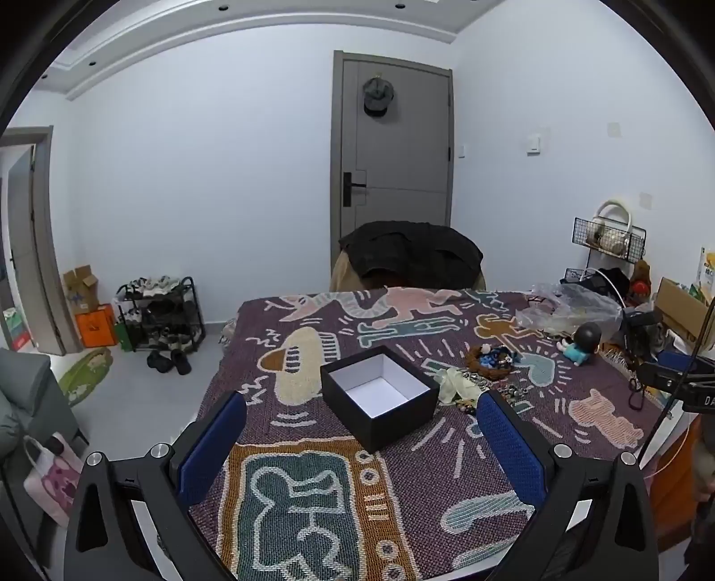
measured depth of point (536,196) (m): 1.04
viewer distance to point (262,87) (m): 1.28
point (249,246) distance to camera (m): 1.73
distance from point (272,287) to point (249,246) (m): 0.34
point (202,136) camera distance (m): 1.33
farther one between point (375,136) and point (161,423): point (375,136)
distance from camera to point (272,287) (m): 1.89
